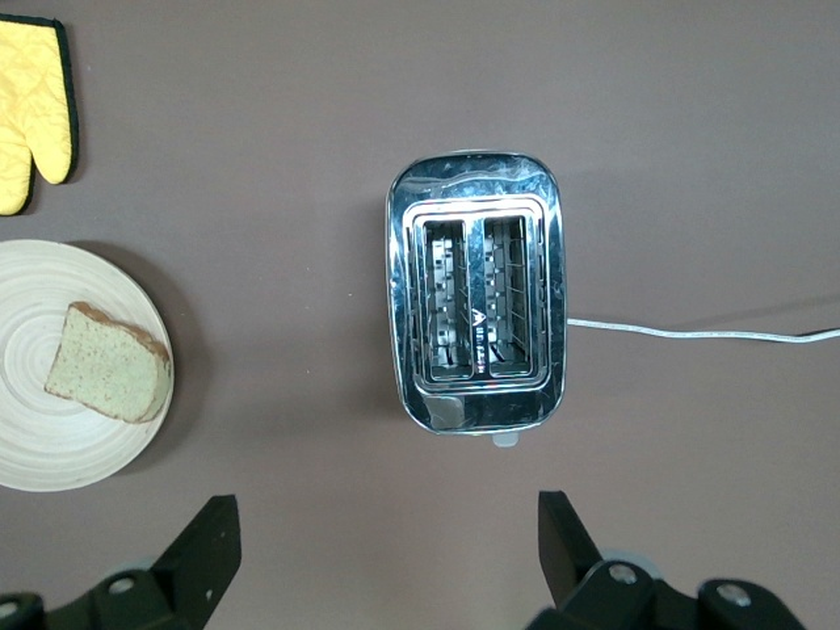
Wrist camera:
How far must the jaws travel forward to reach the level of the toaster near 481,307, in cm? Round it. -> 29
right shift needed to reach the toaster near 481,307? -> Yes
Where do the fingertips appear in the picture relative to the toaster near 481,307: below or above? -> Below
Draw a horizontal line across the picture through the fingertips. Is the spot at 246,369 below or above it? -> Above
